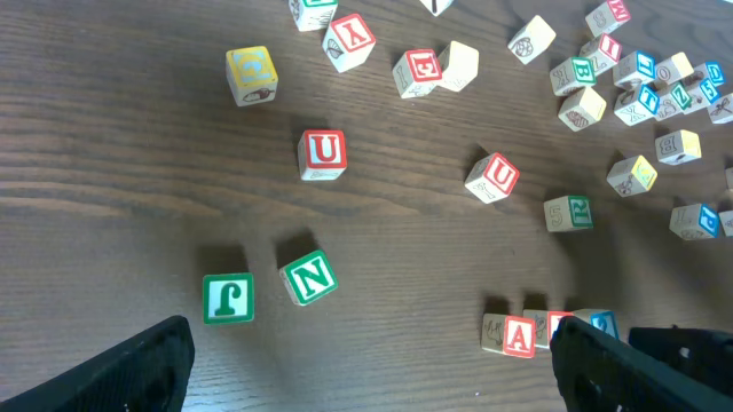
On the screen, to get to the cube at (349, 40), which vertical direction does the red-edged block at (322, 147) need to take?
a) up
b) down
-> a) up
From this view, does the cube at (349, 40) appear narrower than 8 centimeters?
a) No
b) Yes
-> b) Yes
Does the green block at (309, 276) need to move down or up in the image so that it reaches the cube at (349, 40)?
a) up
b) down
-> a) up
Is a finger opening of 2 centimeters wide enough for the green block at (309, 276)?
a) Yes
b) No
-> b) No
